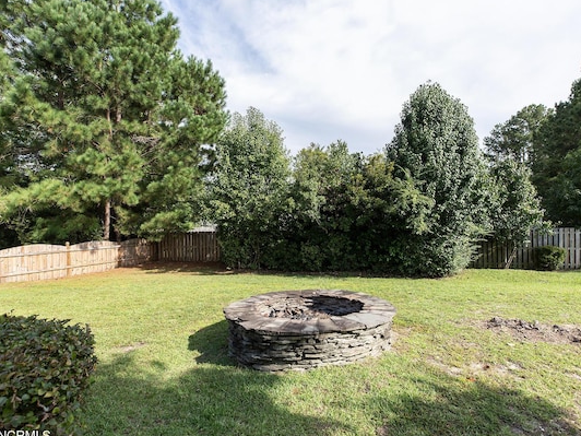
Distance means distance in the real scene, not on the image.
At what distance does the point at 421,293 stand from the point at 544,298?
224cm

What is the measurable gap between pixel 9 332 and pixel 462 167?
951cm

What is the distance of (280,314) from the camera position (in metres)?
4.56

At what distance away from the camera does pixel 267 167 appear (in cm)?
1160

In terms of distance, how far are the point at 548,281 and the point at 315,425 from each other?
861cm

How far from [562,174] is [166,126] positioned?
48.0 ft

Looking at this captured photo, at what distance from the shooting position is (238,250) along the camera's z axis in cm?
1160

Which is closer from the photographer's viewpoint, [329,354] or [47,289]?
[329,354]

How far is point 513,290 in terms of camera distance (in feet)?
23.4

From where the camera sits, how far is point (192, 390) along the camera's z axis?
313 cm

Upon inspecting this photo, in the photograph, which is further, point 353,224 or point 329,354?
point 353,224

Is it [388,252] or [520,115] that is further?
[520,115]

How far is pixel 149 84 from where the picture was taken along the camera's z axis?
11.5 m

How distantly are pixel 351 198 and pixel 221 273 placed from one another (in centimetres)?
490

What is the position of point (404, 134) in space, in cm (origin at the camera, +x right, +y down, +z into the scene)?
(324, -235, 937)

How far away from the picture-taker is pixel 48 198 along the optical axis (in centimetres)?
1041

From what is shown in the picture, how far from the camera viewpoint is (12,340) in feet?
6.28

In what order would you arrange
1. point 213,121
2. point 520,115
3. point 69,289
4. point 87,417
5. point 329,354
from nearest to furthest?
point 87,417
point 329,354
point 69,289
point 213,121
point 520,115

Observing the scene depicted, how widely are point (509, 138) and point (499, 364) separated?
86.7 feet

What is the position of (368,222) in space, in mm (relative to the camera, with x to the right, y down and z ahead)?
(2331, 133, 9835)

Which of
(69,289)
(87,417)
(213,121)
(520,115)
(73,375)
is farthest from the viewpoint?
(520,115)

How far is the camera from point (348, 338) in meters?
3.61

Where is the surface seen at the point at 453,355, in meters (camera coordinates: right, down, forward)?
(1.88, 1.58, 3.73)
